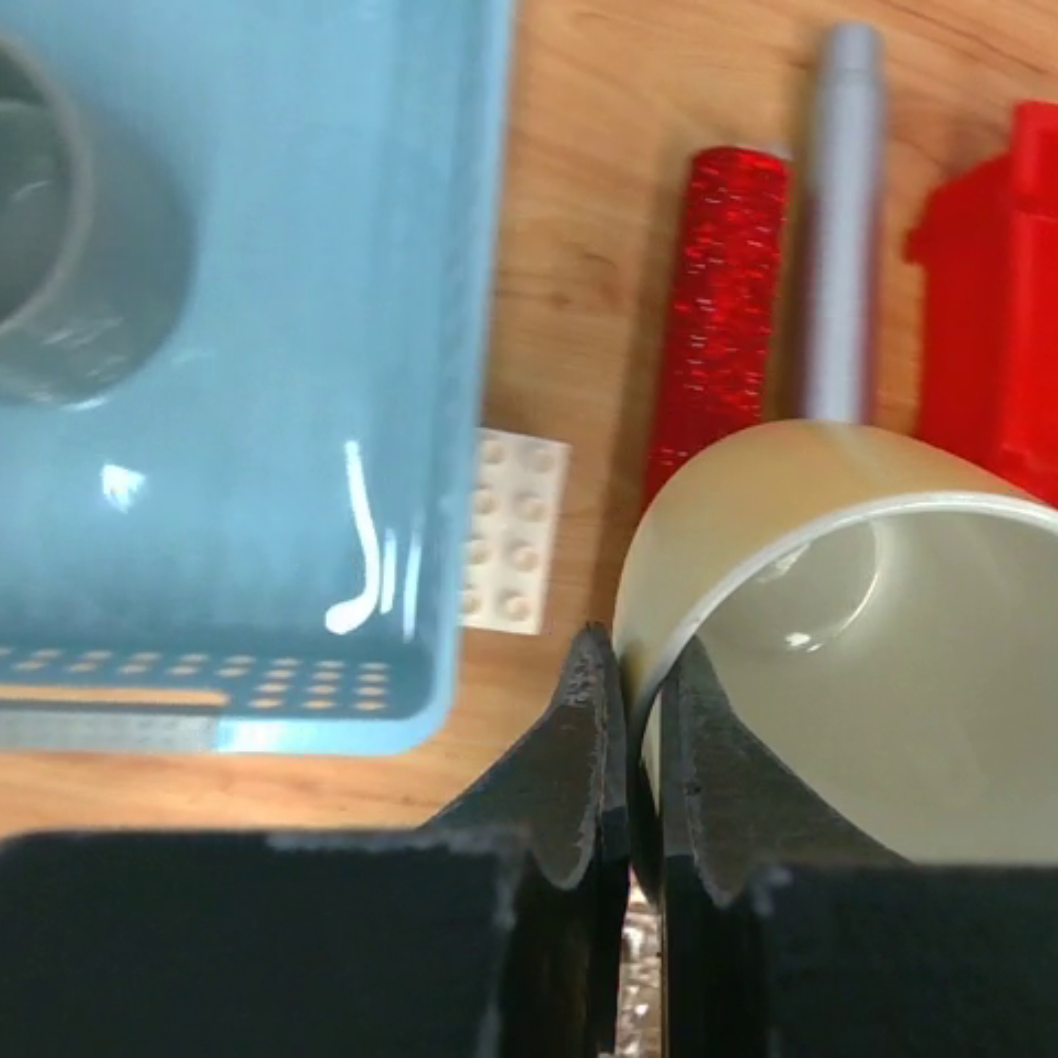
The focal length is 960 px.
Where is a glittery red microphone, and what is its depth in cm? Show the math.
Pixel: (713, 358)
Edges: (667, 322), (769, 334)
Size in pixels = sqrt((769 - 667)^2 + (334 - 322)^2) = 103 px
Physical size ≈ 3.8 cm
Depth = focal length * physical size / size in pixels = 960 * 3.8 / 103 = 35.4 cm
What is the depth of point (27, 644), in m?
0.32
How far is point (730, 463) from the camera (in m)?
0.16
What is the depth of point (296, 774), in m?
0.35
